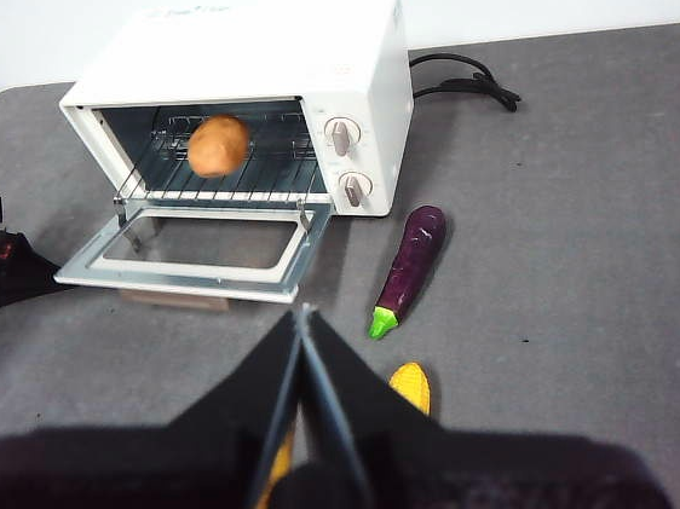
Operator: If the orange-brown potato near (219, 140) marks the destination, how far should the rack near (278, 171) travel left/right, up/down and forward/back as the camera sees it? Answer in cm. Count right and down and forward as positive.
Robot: [-6.2, -2.6, -10.0]
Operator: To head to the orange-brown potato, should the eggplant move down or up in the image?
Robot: up
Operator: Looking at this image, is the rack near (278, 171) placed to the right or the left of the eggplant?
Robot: left
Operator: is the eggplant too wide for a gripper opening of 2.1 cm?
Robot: yes
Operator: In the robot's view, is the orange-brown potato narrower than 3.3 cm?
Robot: no
